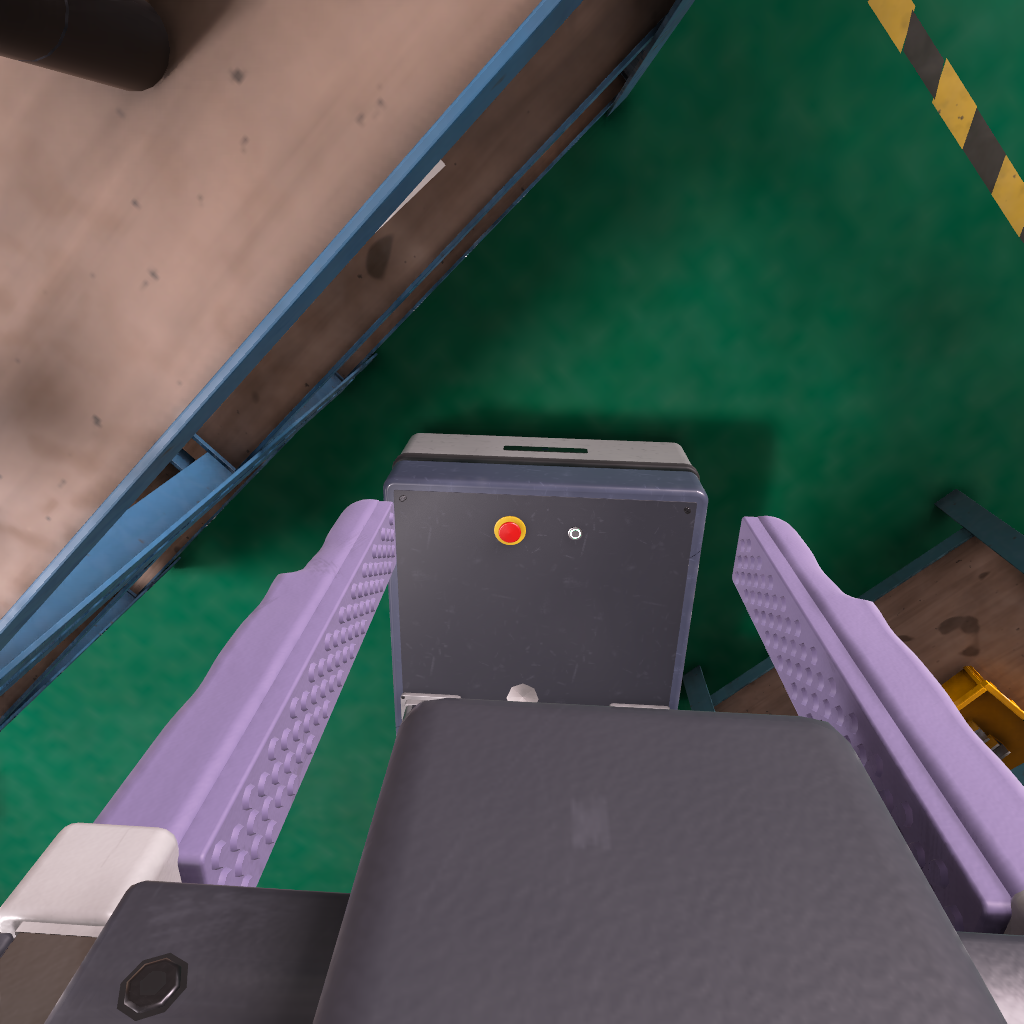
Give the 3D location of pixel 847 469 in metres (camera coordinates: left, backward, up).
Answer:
(-0.603, -1.262, 0.076)

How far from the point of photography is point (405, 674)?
1.170 m

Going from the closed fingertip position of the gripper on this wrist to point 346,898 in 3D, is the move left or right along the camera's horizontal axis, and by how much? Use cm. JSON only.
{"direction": "left", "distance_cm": 2.6}

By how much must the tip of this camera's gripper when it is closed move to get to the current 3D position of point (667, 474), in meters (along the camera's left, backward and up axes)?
(-0.225, -0.907, 0.064)

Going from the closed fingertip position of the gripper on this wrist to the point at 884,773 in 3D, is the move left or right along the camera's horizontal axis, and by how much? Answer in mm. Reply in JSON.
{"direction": "right", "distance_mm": 37}

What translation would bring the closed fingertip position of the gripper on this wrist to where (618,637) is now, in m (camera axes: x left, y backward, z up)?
(-0.157, -0.953, -0.194)

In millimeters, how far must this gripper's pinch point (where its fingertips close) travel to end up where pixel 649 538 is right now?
903

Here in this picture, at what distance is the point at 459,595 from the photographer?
110.5 centimetres

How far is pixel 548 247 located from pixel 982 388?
774 millimetres

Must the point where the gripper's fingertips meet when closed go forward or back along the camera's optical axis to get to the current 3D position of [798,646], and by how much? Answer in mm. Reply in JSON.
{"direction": "back", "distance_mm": 45}

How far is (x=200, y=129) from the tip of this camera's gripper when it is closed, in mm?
168

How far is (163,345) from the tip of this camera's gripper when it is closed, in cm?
16.2

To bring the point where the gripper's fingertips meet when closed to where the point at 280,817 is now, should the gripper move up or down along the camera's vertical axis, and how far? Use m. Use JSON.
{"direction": "down", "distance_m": 0.036}

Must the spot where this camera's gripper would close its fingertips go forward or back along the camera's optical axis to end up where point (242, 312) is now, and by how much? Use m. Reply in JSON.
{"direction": "forward", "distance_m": 0.065}

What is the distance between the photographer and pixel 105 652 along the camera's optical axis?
1504 millimetres

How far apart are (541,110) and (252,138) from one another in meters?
0.451

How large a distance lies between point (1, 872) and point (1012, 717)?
2.354 metres

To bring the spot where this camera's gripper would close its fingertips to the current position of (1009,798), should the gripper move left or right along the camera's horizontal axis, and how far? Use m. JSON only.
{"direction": "right", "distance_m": 0.047}

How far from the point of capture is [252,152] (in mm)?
214

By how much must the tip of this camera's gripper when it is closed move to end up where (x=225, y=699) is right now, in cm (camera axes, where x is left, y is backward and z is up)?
(5.2, 7.1, -1.9)
